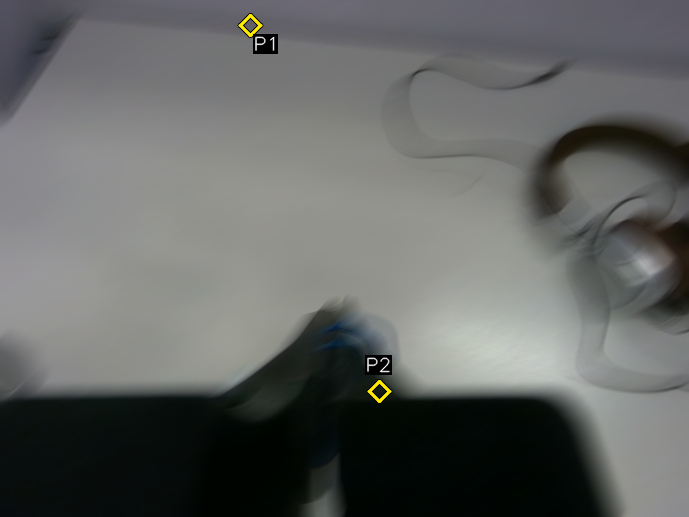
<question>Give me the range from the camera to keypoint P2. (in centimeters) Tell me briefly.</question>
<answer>It's 7.6 centimetres away.</answer>
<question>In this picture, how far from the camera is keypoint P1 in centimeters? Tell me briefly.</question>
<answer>The depth is 59.5 centimetres.</answer>
